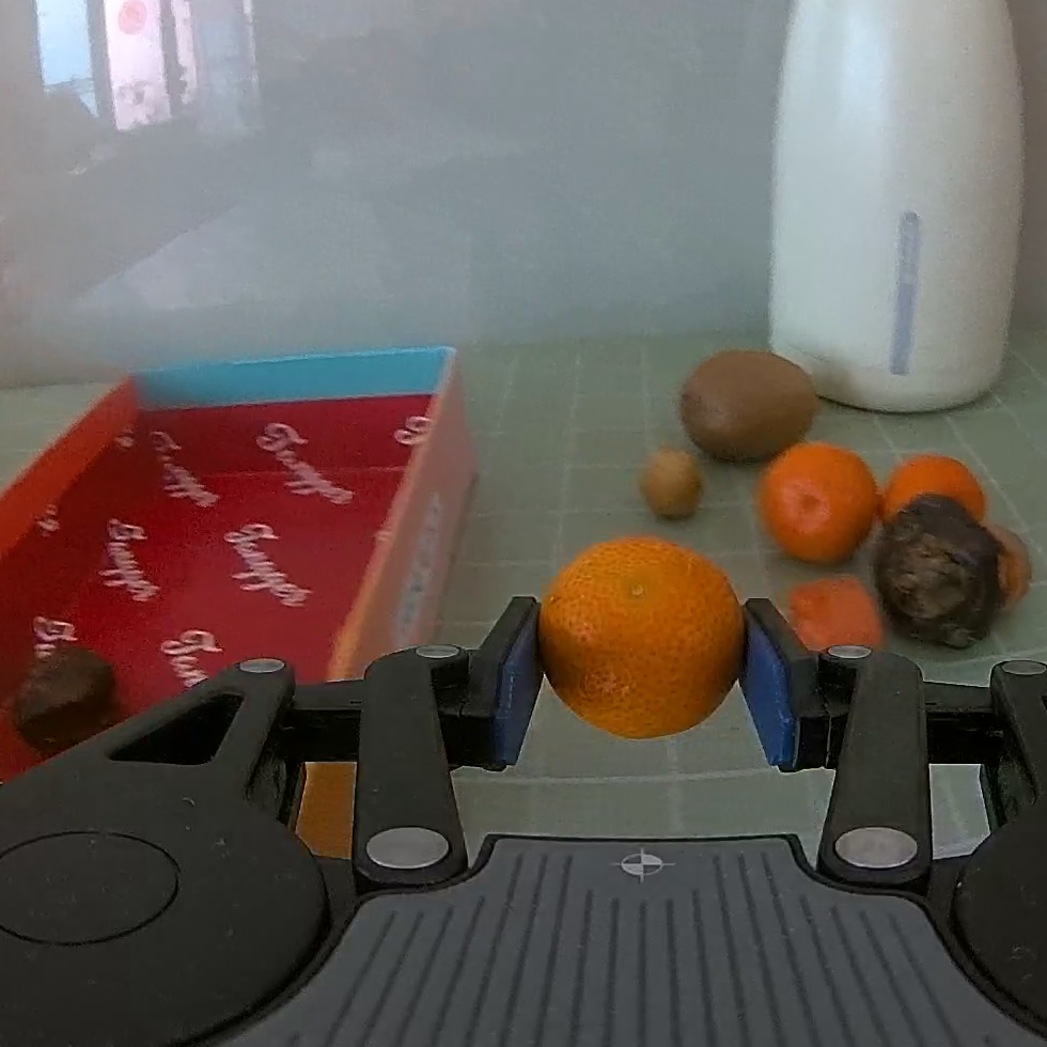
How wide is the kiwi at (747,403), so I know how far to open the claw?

5.9 cm or so.

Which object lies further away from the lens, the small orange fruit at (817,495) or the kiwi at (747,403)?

It would be the kiwi.

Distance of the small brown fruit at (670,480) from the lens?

About 29.9 cm.

